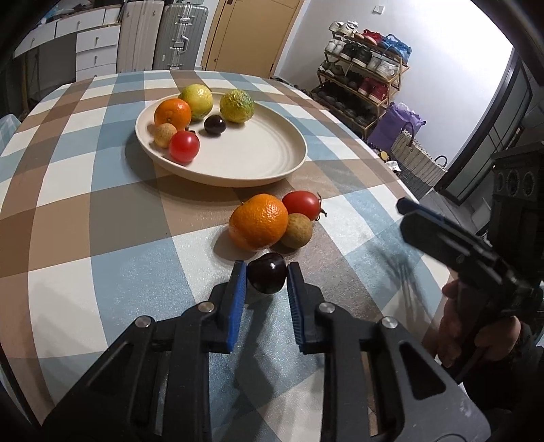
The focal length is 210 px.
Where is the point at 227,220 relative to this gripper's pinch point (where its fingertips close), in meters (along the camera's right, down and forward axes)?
(-0.031, -0.028, 0.036)

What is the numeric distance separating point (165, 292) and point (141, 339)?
0.06 meters

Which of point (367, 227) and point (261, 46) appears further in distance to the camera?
point (261, 46)

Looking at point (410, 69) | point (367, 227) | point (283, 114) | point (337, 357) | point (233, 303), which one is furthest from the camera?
point (410, 69)

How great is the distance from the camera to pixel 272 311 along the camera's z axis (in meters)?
0.13

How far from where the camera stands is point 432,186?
0.98 metres

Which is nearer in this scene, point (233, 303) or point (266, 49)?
point (233, 303)

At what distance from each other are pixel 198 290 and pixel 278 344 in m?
0.06

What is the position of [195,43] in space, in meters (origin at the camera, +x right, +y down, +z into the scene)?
(-0.561, -1.348, 1.180)

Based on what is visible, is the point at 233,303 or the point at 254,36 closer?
the point at 233,303

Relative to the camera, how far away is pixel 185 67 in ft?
4.33

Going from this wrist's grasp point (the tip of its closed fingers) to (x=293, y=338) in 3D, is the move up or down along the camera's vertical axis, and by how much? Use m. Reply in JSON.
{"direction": "down", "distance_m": 0.048}

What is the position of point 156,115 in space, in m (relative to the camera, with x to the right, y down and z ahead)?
(-0.117, -0.104, 0.183)

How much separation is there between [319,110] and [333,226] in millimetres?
381

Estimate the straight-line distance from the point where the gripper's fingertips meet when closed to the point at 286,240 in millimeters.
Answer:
32

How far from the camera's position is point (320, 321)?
0.07m

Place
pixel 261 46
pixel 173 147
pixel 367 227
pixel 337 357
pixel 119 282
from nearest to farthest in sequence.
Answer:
pixel 337 357 → pixel 119 282 → pixel 173 147 → pixel 367 227 → pixel 261 46

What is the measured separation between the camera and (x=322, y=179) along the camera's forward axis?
0.824 ft

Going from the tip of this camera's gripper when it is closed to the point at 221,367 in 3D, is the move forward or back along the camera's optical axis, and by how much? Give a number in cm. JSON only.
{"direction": "back", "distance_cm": 3.5}

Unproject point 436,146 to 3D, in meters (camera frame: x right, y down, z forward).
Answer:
(1.342, -0.523, 1.179)

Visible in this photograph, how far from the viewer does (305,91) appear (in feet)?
6.19

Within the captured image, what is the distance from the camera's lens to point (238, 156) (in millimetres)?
221

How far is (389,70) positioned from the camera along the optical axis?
1.07 metres

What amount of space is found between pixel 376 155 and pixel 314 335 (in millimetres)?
434

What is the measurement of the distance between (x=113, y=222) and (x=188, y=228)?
0.204 ft

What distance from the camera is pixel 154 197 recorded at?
0.513 ft

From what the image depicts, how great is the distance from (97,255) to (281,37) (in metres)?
2.90
